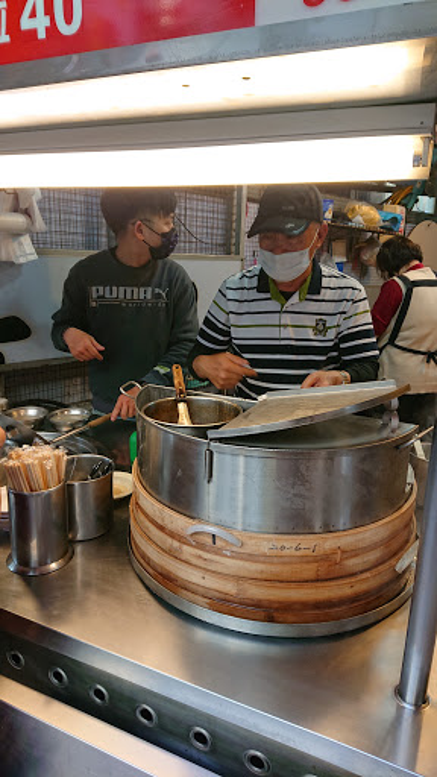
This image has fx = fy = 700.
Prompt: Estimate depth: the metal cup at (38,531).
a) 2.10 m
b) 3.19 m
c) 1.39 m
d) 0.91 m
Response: c

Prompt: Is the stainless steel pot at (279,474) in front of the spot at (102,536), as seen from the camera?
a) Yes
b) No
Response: a

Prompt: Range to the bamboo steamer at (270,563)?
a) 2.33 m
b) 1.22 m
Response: b

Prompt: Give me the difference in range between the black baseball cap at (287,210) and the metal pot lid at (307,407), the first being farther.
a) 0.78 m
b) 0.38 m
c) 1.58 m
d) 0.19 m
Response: a

